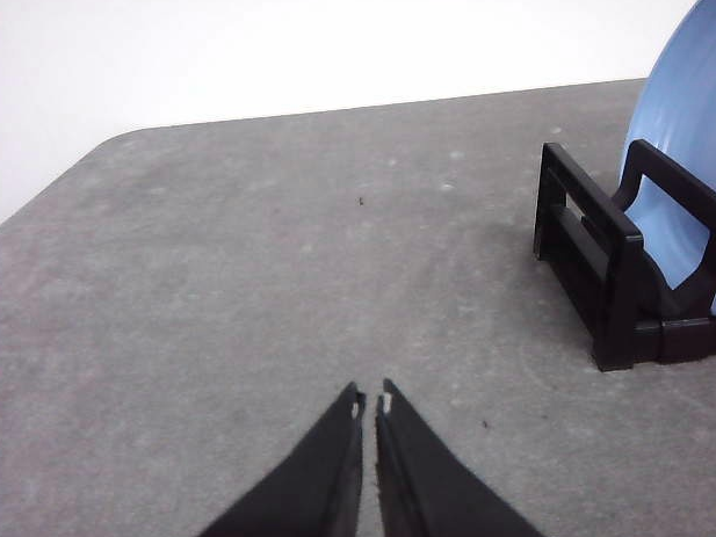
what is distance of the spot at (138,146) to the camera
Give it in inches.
approx. 27.2in
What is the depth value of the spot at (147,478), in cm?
approx. 25.4cm
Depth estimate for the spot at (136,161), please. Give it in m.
approx. 0.643m
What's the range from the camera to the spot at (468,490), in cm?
approx. 7.8cm
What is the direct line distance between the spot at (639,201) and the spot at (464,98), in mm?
approx. 405mm
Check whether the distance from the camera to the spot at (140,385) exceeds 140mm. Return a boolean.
true
